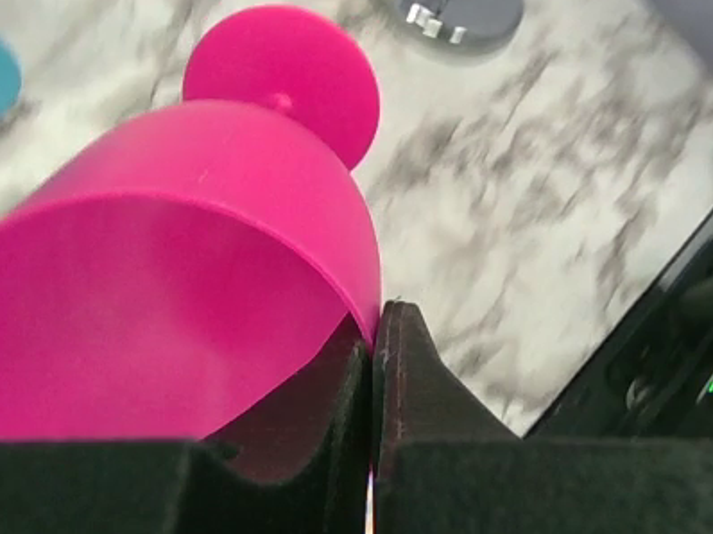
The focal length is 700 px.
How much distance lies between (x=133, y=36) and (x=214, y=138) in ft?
1.34

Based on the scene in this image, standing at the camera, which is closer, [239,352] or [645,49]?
[239,352]

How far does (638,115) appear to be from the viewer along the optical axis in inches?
24.95

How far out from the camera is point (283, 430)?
8.2 centimetres

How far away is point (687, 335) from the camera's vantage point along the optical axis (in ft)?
1.75

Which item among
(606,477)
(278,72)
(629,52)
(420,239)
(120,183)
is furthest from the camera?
(629,52)

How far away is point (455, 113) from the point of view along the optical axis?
0.56 metres

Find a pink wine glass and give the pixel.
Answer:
(158, 275)

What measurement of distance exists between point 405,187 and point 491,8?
7.60 inches

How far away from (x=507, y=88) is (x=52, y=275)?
505mm

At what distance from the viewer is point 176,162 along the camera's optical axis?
0.12 m

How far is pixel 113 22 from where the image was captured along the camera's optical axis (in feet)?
1.62

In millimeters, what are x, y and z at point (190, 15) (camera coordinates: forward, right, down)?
(516, -121, -185)

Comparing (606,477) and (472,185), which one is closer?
(606,477)

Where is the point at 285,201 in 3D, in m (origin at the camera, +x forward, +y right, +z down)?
(0.123, -0.012, -0.011)

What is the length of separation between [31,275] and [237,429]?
84 mm

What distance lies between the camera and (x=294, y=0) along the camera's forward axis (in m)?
0.55

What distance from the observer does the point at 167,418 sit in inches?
6.61
